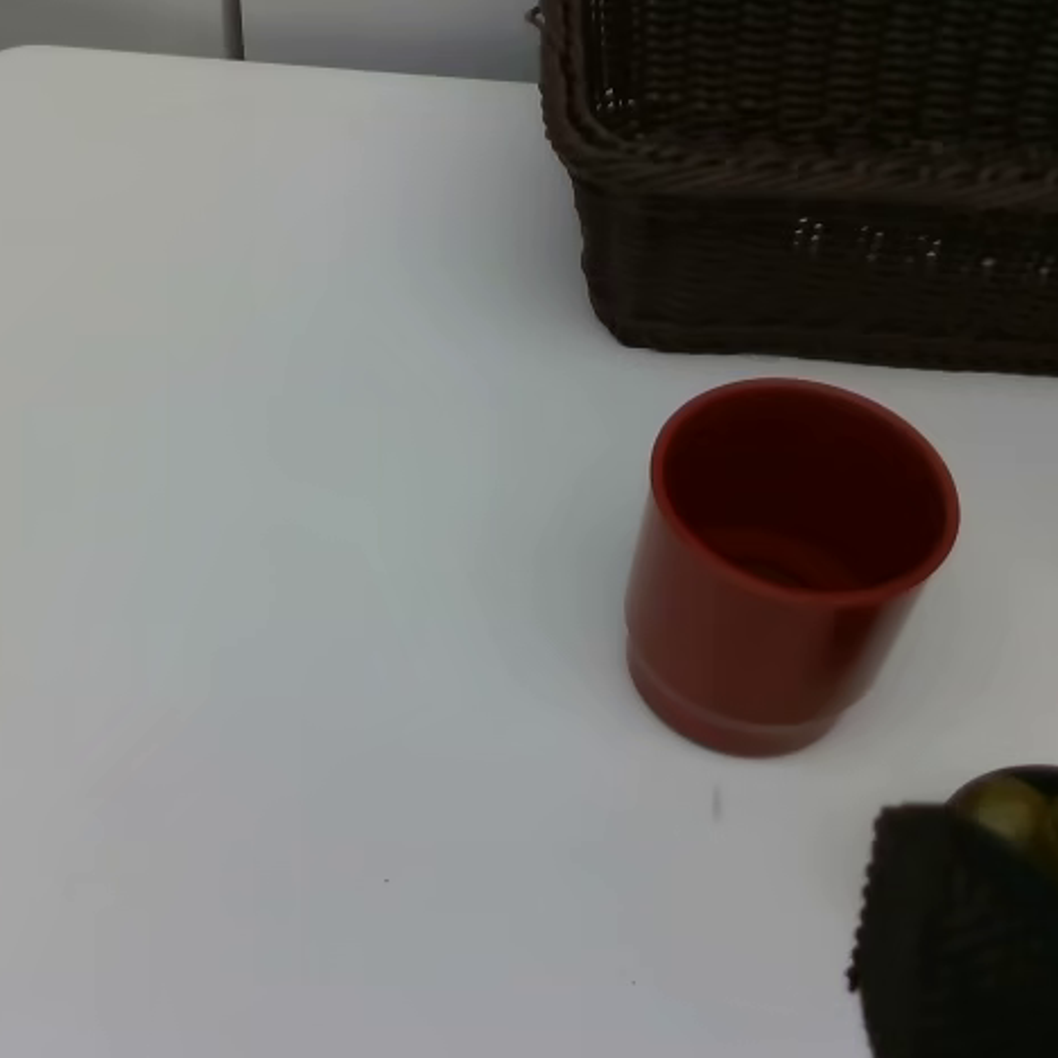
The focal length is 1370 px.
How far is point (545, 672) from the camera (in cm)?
42.7
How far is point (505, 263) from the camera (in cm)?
55.2
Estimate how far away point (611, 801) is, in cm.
40.0
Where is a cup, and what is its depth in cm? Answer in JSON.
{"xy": [799, 527], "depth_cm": 42.7}
